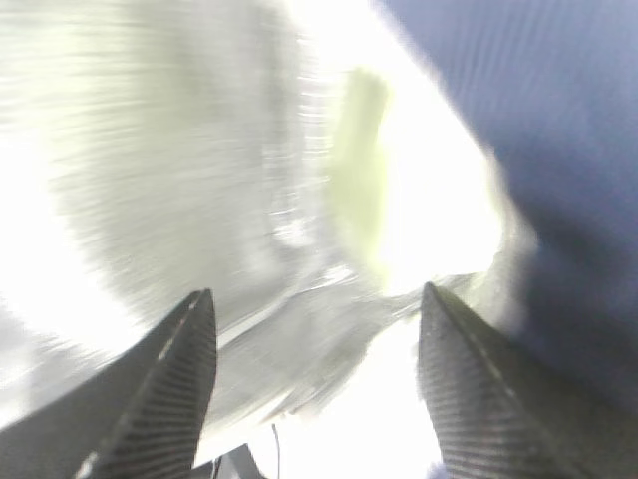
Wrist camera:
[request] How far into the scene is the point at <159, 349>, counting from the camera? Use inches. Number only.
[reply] 4
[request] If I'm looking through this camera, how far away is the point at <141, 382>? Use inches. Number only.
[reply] 3
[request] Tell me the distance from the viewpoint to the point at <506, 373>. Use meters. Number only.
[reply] 0.08
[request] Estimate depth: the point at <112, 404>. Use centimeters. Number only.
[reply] 7
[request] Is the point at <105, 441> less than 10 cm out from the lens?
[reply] yep
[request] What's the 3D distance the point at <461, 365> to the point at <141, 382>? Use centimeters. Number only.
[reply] 6
